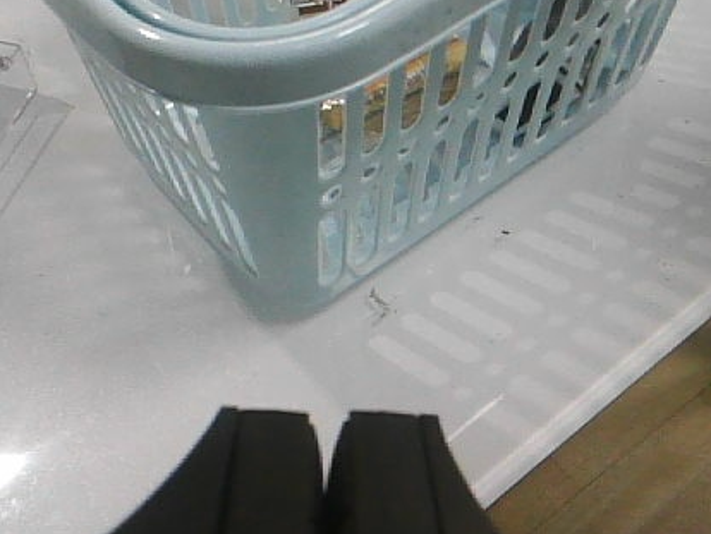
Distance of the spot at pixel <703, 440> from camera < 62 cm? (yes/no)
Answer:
No
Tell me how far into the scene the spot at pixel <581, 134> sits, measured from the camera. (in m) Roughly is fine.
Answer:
Roughly 0.46 m
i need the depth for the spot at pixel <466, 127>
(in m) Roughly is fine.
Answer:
Roughly 0.37 m
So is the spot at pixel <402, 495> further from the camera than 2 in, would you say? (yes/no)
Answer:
Yes
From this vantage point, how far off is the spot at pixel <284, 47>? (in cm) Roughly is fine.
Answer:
Roughly 23 cm
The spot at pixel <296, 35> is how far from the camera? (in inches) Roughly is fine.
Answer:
Roughly 9 in
